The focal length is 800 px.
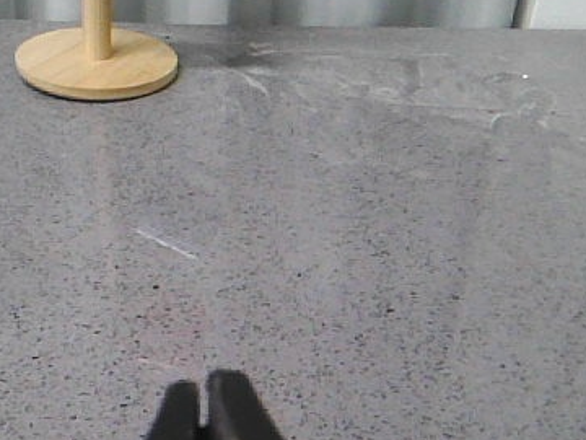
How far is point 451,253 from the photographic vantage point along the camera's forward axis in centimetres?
44.0

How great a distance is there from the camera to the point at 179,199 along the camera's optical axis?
1.520ft

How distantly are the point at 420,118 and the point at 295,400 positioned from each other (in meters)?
0.311

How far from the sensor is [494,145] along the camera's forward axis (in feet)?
1.840

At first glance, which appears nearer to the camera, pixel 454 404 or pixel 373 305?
pixel 454 404

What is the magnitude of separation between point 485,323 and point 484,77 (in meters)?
0.326

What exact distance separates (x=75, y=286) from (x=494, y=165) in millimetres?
286

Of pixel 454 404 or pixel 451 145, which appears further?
pixel 451 145

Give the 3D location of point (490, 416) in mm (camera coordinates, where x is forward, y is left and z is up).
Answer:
(338, -79, -79)

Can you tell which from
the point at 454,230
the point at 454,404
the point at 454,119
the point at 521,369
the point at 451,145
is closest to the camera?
the point at 454,404

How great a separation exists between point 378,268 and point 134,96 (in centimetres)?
25.7

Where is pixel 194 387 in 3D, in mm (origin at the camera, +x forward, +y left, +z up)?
(106, 13, -22)

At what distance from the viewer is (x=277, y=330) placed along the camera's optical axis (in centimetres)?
37.0

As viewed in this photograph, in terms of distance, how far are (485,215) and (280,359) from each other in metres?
0.181

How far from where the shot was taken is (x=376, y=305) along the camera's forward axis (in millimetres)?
394

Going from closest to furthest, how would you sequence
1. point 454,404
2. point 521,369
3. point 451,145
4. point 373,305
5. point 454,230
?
point 454,404 → point 521,369 → point 373,305 → point 454,230 → point 451,145

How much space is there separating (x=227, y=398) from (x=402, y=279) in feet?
1.042

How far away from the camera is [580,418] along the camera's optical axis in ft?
1.126

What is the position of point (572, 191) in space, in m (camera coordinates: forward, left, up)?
(0.512, -0.167, 0.017)

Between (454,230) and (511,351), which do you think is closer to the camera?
(511,351)

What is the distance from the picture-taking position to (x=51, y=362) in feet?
1.103

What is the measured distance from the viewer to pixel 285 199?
1.556 feet

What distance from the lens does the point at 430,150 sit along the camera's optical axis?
1.790ft
